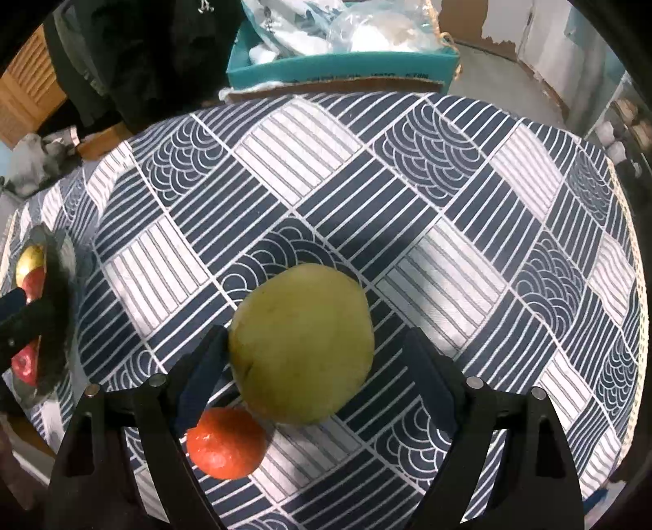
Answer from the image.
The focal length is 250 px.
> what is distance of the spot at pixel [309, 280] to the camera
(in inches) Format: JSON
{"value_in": 4.1}
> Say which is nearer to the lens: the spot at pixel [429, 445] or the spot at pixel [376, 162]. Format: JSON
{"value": "spot at pixel [429, 445]"}
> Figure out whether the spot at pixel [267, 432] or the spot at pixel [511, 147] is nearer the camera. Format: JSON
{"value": "spot at pixel [267, 432]"}
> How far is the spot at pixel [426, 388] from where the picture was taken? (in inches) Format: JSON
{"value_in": 3.2}
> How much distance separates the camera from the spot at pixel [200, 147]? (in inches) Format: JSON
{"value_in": 7.2}
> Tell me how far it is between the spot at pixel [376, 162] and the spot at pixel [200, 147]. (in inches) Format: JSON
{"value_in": 5.8}
